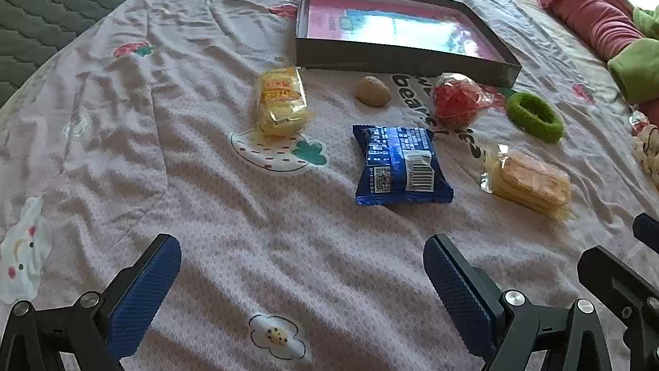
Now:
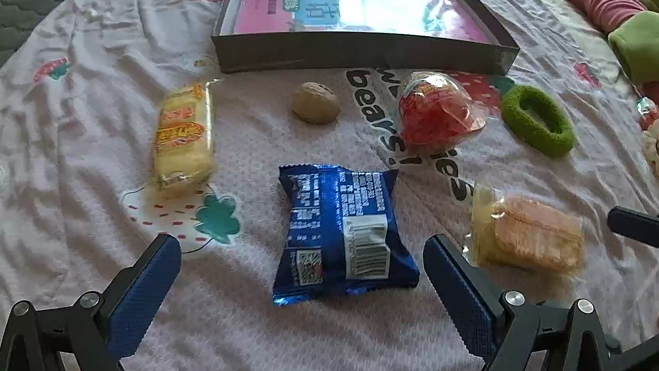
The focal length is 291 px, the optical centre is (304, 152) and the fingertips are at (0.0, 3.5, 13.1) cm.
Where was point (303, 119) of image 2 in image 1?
[364, 102]
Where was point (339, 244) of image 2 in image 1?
[402, 164]
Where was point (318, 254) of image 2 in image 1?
[388, 169]
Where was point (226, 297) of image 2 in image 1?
[318, 204]
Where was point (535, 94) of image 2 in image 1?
[533, 99]
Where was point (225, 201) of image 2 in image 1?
[314, 145]
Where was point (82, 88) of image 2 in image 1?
[173, 64]
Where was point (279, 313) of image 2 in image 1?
[358, 215]
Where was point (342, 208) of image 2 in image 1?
[401, 145]
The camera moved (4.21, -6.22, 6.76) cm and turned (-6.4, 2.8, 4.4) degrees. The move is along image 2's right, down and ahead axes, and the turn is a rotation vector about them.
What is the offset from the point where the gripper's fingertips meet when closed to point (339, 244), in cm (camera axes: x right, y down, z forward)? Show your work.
Same point in image 1: (402, 164)
Lens distortion: small
With the camera's turn undone = (402, 164) rotated by (6.4, -2.8, -4.4) degrees = (386, 125)
Shift in y = 125 - 244 = -119 px
Pixels from centre = 125 - 152 = -27 px
Depth = (focal length * move down - pixels from centre * move ahead) / shift = (291 * (-6.22) - (-27) * 6.76) / (-119) = (-1810.02 - (-182.52)) / (-119) = -1627.5 / (-119) = 13.7 cm
Right of the camera ≈ 1.7 cm
Down from the camera ≈ 4.5 cm
Offset = (right, down, depth) - fingertips = (1.7, 4.5, 13.7) - (0.0, 3.5, 13.1) = (1.7, 1.0, 0.6) cm
Between the fingers? maybe
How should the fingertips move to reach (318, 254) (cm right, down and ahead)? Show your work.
Same point in image 1: (388, 169)
Lens distortion: small
With the camera's turn undone = (388, 169) rotated by (6.4, -2.8, -4.4) degrees = (373, 131)
Shift in y = 131 - 254 = -123 px
Pixels from centre = 131 - 152 = -21 px
Depth = (focal length * move down - pixels from centre * move ahead) / shift = (291 * (-6.22) - (-21) * 6.76) / (-123) = (-1810.02 - (-141.96)) / (-123) = -1668.06 / (-123) = 13.6 cm
Right of the camera ≈ 0.7 cm
Down from the camera ≈ 5.0 cm
Offset = (right, down, depth) - fingertips = (0.7, 5.0, 13.6) - (0.0, 3.5, 13.1) = (0.7, 1.5, 0.5) cm
Between the fingers? maybe
